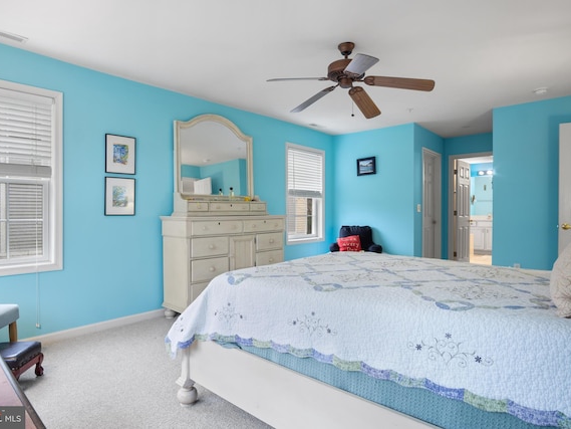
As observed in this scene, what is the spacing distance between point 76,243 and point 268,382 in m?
2.41

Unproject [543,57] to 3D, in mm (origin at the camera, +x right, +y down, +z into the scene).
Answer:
(2307, -1401, 3104)

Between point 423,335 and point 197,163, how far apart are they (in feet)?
10.7

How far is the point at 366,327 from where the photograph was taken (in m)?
1.42

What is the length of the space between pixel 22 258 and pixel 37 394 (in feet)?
4.33

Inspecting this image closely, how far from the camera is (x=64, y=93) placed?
9.90 feet

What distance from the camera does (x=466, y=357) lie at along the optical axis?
1.20 meters

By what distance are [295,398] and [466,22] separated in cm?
273

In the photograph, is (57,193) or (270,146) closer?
(57,193)

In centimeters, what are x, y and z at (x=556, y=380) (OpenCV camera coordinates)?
(83, 51, 107)

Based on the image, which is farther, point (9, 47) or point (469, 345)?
point (9, 47)

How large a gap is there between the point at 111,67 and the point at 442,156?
566cm

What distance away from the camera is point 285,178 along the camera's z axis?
17.3 feet

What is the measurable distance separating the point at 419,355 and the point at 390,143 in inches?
184

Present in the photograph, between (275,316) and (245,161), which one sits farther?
(245,161)

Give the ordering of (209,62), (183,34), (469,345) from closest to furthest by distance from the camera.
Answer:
(469,345) → (183,34) → (209,62)

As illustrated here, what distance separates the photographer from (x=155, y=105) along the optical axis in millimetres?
3674

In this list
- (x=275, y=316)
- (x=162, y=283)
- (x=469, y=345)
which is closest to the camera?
(x=469, y=345)

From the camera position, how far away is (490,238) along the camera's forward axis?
341 inches

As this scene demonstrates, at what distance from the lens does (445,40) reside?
9.04 ft

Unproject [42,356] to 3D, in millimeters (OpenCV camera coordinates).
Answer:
(-1700, 990, 2339)

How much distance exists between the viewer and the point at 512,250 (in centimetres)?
455

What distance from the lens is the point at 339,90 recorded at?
3813 mm
